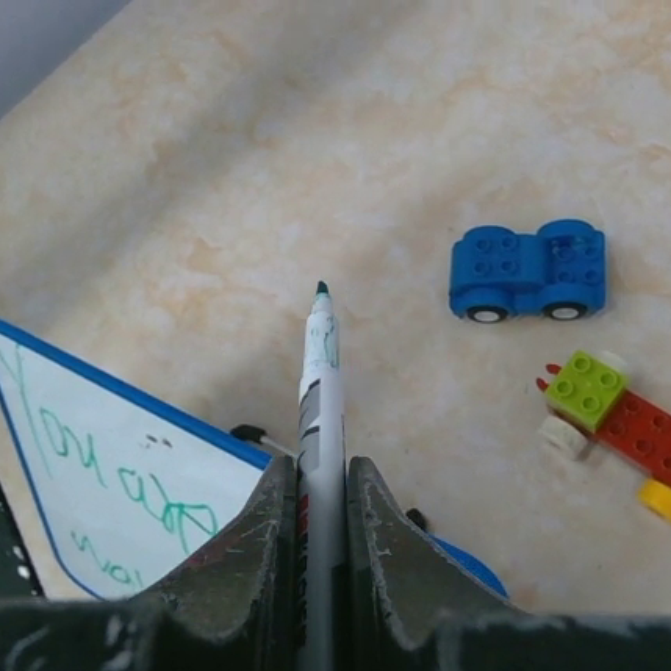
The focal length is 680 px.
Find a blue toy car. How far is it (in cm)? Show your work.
Pixel: (524, 274)
Edges: (451, 274), (604, 268)
Span in pixels = sqrt((604 - 451)^2 + (274 - 268)^2) = 153 px
Actual span: about 9.3 cm
Distance from the camera = focal length * actual span / span in pixels = 680 * 9.3 / 153 = 41.3 cm
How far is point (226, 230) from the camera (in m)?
0.547
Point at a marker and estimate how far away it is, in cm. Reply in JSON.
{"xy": [321, 462], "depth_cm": 13.5}
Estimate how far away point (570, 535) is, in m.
0.388
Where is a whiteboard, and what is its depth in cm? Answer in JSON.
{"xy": [141, 477], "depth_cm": 32.7}
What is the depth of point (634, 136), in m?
0.453
